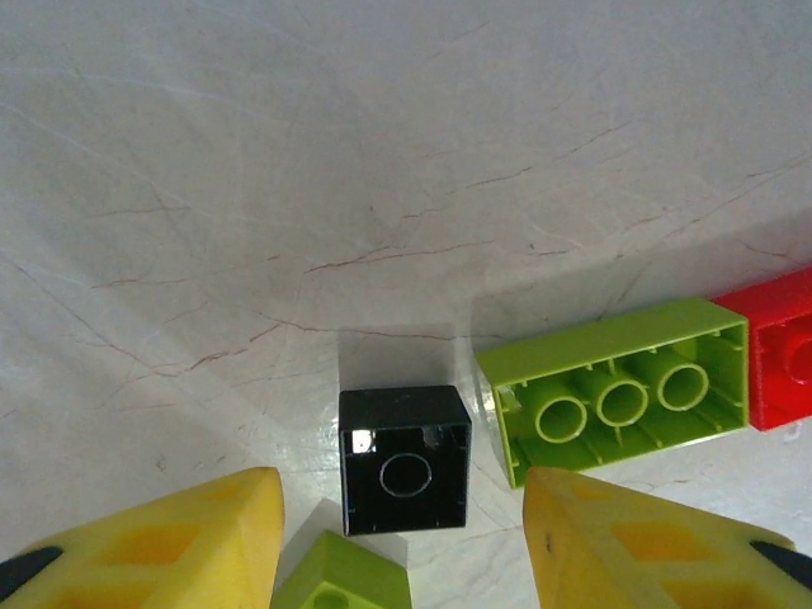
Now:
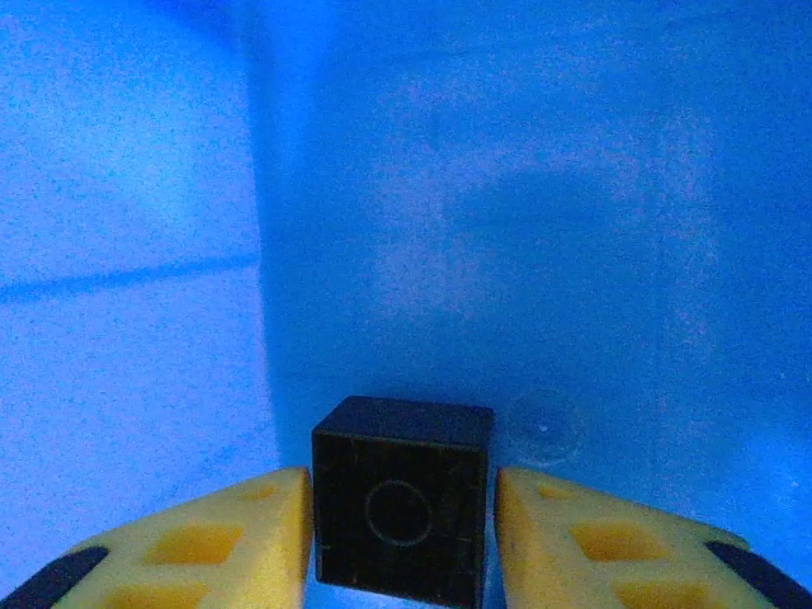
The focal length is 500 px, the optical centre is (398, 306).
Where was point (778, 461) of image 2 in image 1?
out of view
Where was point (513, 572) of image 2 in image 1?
on the gripper
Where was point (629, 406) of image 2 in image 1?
out of view
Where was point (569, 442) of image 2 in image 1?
out of view
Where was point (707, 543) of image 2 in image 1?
on the gripper
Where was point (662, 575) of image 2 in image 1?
on the gripper
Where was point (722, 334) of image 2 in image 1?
out of view
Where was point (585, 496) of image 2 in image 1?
on the gripper
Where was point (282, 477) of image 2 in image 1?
on the gripper
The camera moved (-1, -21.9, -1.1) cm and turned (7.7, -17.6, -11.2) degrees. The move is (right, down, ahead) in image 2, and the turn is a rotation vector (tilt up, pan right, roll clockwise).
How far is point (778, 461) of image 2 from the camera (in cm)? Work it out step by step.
Match in image 1: out of view, so can't triangulate
Depth ≈ 9.2 cm
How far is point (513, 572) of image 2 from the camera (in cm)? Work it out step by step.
Match in image 1: it moves with the camera, so can't triangulate
Depth ≈ 8.0 cm
